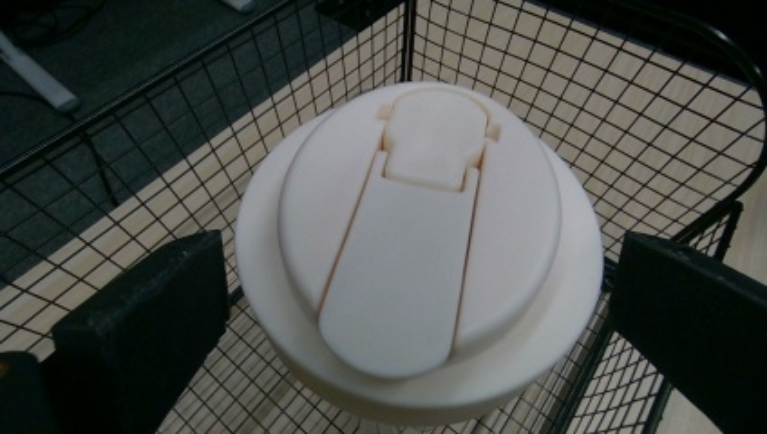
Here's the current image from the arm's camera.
Tell me if the lid seen at (x=418, y=219) is wider than 2 centimetres. (Y/N)
Y

Give the depth of the lid seen at (x=418, y=219) relative to the camera.
7.3 centimetres

